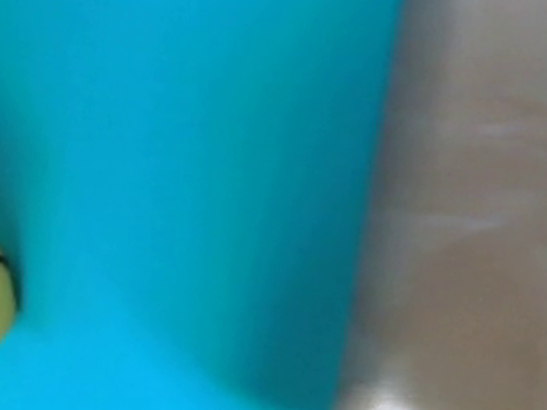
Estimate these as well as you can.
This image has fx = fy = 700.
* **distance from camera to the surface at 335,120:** 4.2 inches.
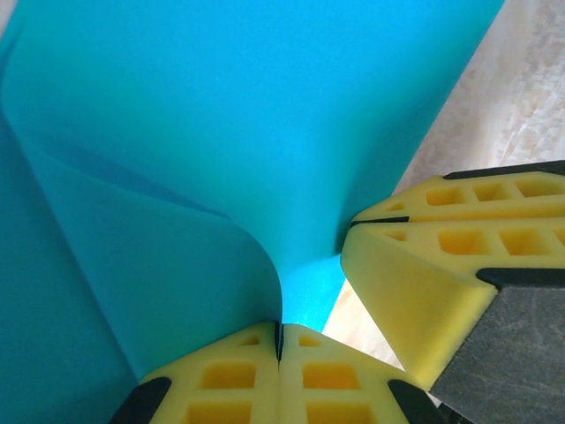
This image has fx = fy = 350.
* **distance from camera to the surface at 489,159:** 7.2 inches.
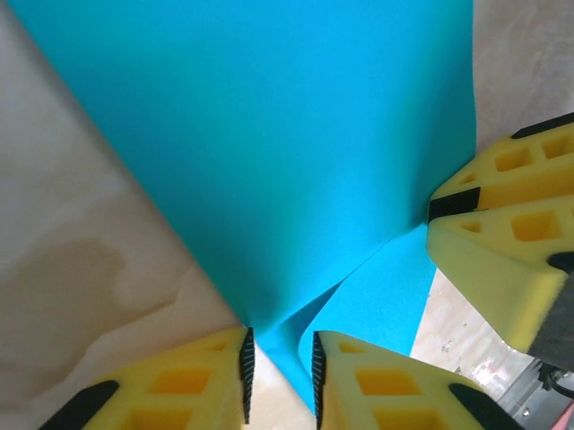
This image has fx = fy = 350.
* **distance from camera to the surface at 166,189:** 2.8 inches.
